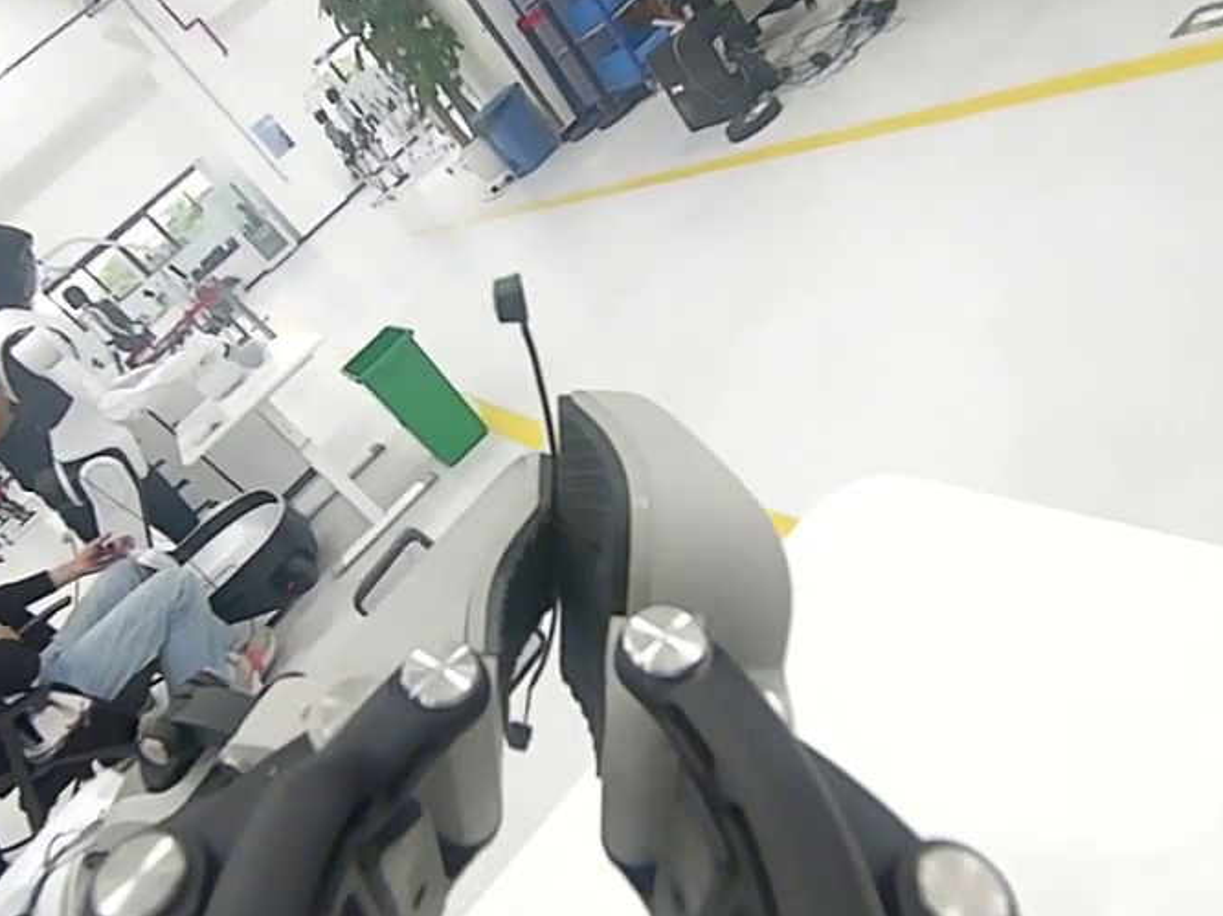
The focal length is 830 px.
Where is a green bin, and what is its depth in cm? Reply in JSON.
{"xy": [393, 369], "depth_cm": 268.2}
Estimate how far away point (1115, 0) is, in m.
2.260
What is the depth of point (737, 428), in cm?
193.9
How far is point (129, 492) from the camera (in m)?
2.716
